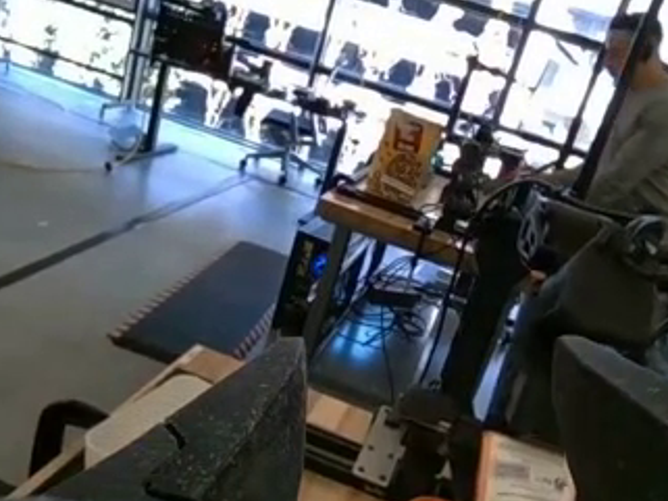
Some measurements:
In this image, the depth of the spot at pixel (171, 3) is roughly 473.2 centimeters.
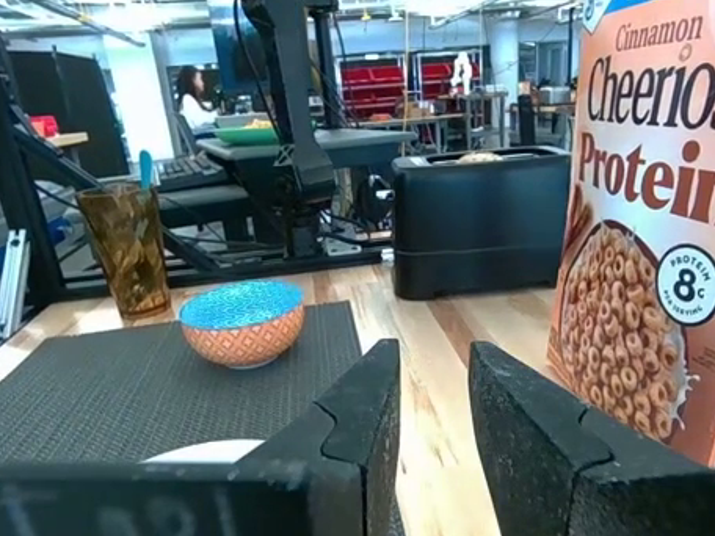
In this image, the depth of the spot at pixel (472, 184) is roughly 58.7 centimeters.
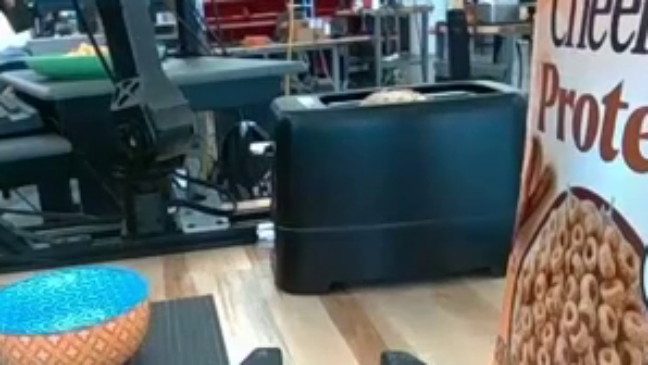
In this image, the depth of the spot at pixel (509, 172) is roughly 62.4 centimeters.
